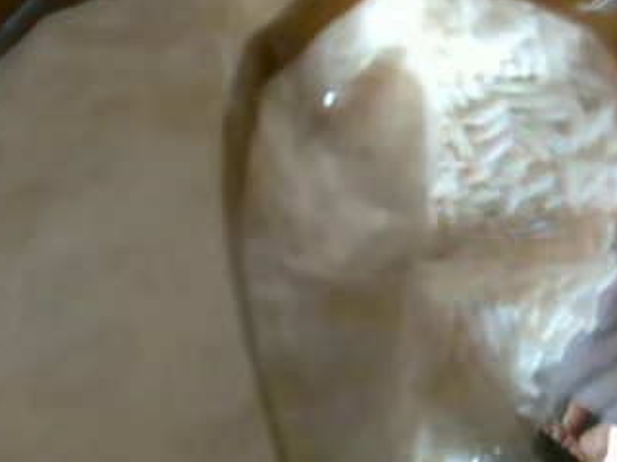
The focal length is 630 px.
For this image, determine the depth of the surface at [290, 120].
Answer:
4.0 inches.
How far is it from the surface at [309, 62] over to the surface at [222, 343]?
Answer:
1.9 inches.
Could you estimate how far the surface at [309, 62] is from the camera?
Answer:
4.0 inches.
Tell me the distance between the surface at [187, 372] and the surface at [108, 341].
Answer:
0.5 inches.
At what distance from the camera does the surface at [240, 326] appear?
Answer:
4.1 inches.
What depth would a depth sensor at the camera report for the surface at [222, 343]?
Answer:
4.1 inches.
